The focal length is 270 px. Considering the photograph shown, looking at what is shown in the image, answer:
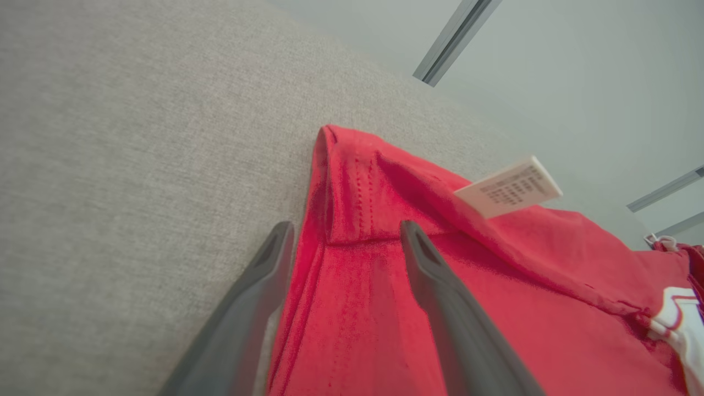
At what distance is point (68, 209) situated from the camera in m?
0.083

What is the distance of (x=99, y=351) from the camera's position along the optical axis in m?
0.071

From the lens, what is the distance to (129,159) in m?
0.101

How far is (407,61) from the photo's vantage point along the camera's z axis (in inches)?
23.84

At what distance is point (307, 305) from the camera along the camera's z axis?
0.099 meters

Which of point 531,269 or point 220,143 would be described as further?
point 531,269

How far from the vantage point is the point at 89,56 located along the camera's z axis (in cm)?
11.9

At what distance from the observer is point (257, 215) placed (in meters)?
0.112

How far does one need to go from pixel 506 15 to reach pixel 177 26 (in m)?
0.644

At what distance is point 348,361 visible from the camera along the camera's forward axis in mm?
94

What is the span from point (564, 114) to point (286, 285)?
35.42 inches

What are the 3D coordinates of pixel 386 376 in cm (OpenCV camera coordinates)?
(1.2, 6.1, 9.8)

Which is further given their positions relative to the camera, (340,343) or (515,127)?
(515,127)

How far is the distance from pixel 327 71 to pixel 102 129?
6.17 inches

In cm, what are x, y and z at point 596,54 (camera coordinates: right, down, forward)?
(56.2, -36.3, 59.0)

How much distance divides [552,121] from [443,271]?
0.873m

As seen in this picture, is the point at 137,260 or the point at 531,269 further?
the point at 531,269

